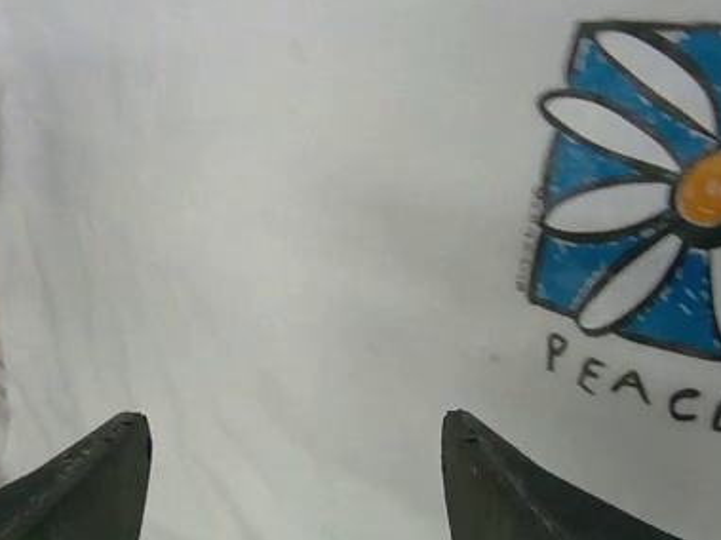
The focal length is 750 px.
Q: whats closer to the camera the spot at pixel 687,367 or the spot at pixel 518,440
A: The spot at pixel 687,367
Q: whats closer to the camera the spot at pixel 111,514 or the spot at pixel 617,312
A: The spot at pixel 111,514
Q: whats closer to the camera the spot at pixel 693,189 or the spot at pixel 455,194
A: The spot at pixel 693,189
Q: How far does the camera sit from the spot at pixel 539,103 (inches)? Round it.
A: 7in
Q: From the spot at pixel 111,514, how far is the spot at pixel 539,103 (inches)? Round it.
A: 5in
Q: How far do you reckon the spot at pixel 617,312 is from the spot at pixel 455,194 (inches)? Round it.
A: 2in
